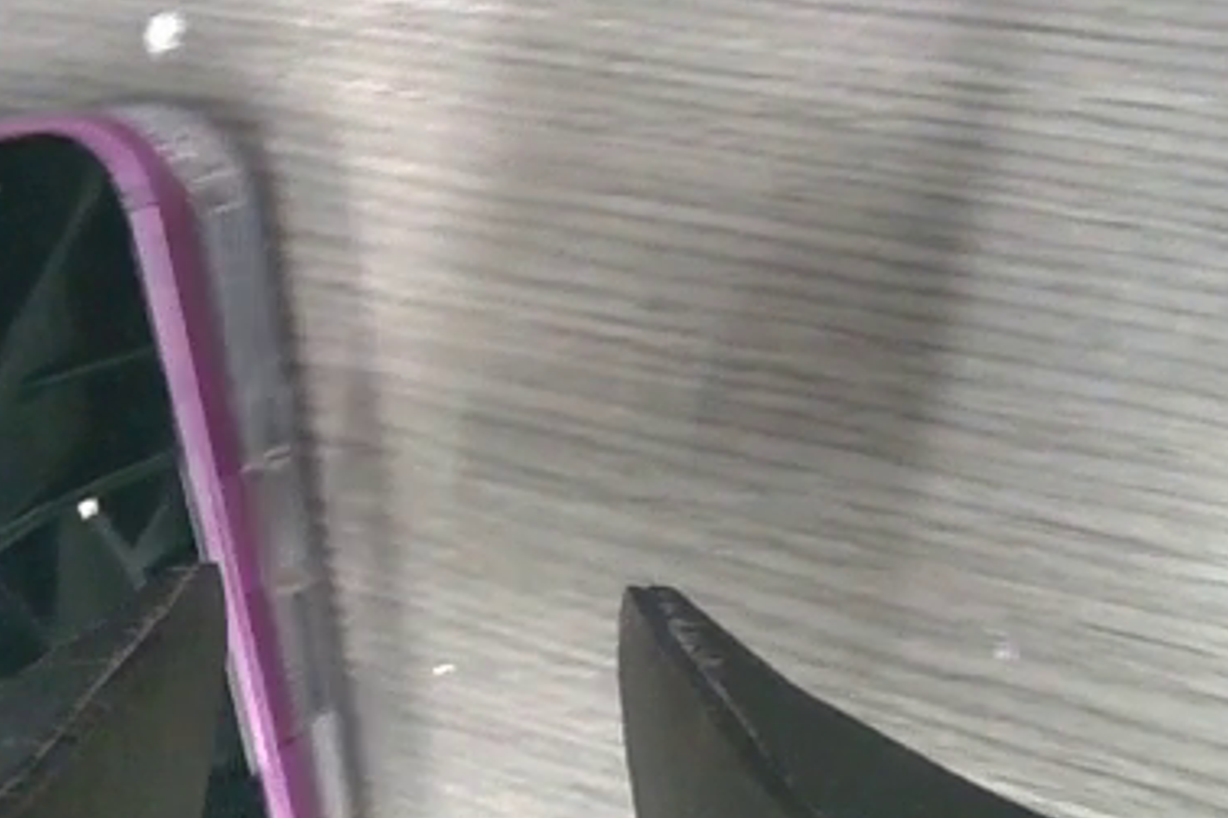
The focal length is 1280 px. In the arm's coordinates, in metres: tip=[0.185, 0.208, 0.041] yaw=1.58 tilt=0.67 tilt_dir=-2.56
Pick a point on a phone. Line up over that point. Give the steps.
Phone: pixel (11, 379)
Going straight down, the gripper lands at: (503, 530)
Error right in the picture: about -0.065 m
Error up in the picture: about 0.020 m
Picture right, in the arm's axes = (cos(yaw), sin(yaw)) = (cos(1.58), sin(1.58)) = (-0.009, 1.000)
Picture up, in the arm's axes = (-sin(yaw), cos(yaw)) = (-1.000, -0.009)
Move = error right * picture right + error up * picture up = -0.065 * (-0.009, 1.000) + 0.020 * (-1.000, -0.009) = (-0.019, -0.065) m
New position = tip + move = (0.185, 0.208) + (-0.019, -0.065) = (0.166, 0.143) m
Length of the move = sqrt((-0.019)^2 + (-0.065)^2) = 0.068 m
Lined up to begin with (within 0.02 m)? 0.068 >= 0.02, so no
